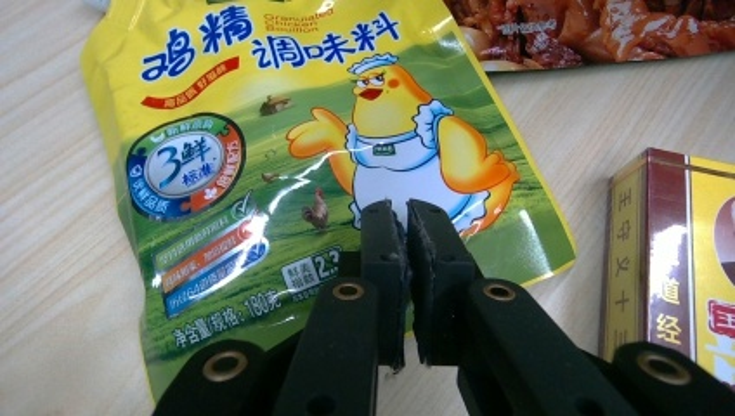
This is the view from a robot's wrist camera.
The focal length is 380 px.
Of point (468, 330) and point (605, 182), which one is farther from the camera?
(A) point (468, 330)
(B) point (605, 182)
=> B
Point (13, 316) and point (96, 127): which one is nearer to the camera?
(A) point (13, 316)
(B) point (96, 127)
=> A
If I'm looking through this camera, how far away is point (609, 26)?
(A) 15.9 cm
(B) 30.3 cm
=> A
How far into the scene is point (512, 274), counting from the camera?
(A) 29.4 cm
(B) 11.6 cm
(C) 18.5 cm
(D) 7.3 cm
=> B
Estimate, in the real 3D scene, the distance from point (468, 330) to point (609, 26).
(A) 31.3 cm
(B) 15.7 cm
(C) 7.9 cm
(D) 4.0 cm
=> B
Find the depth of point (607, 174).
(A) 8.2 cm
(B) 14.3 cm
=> B
